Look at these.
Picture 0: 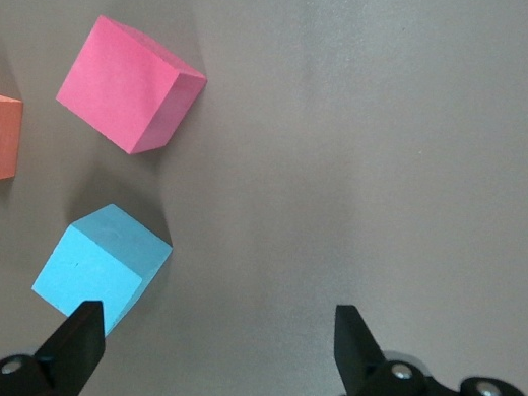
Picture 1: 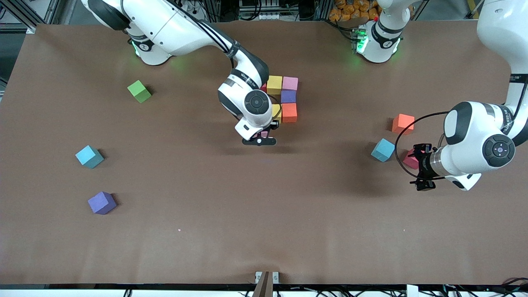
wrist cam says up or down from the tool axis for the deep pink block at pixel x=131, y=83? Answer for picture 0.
up
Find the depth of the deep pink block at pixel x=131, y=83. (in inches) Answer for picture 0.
9.2 in
